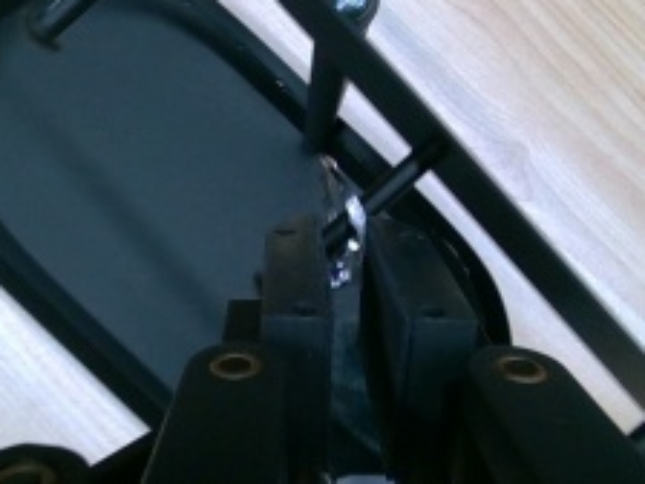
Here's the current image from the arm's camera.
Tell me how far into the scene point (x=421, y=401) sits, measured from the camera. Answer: approx. 8.0 cm
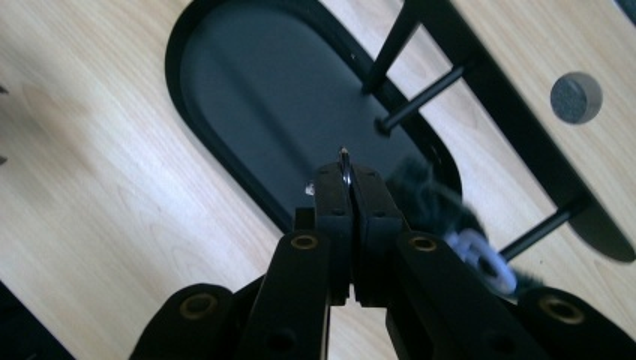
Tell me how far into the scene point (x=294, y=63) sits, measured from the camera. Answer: approx. 29.9 cm
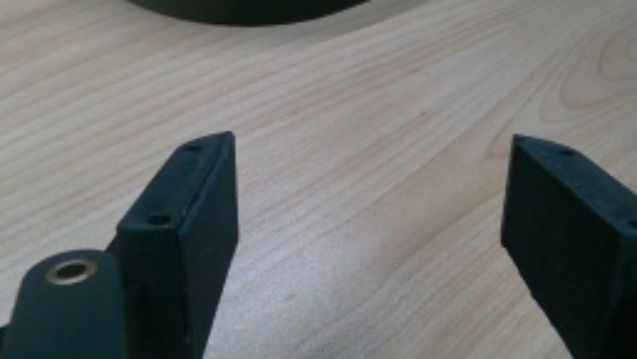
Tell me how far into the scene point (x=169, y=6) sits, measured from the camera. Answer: approx. 20.9 cm
